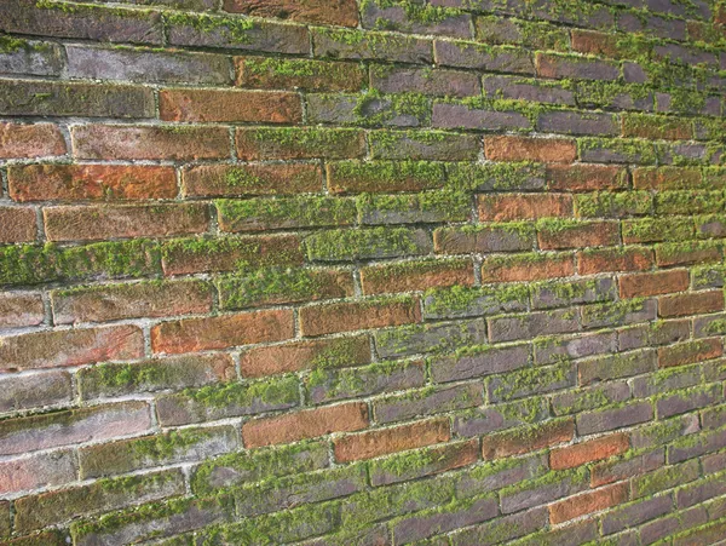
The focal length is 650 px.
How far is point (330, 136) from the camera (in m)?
0.874
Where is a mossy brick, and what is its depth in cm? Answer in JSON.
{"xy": [94, 499], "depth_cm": 77.8}
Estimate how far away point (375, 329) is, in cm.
89.0
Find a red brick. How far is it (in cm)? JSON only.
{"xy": [91, 182], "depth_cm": 77.7}
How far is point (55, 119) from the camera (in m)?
0.765
